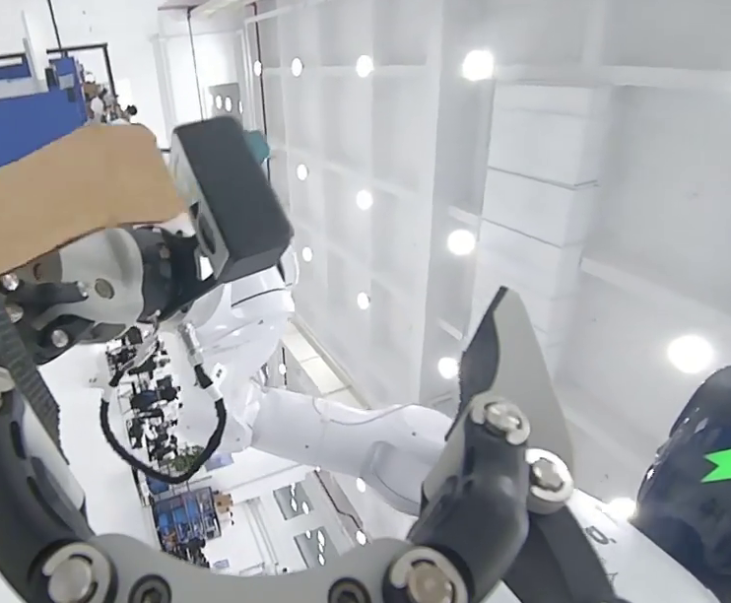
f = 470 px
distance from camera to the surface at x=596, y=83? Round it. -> 4.8m
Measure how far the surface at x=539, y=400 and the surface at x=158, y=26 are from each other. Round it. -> 8.4m
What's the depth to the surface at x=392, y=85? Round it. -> 6.2m
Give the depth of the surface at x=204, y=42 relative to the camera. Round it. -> 7.0m
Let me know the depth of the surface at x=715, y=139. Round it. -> 4.3m
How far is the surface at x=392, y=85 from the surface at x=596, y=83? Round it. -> 2.4m
